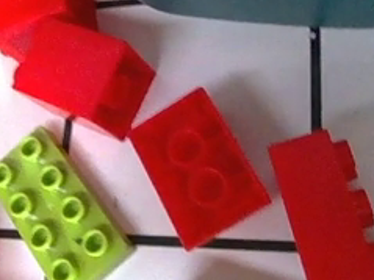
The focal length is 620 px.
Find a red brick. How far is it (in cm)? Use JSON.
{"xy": [332, 244], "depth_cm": 17.6}
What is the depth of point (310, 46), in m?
0.231
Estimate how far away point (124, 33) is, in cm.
26.2
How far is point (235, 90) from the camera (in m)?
0.236
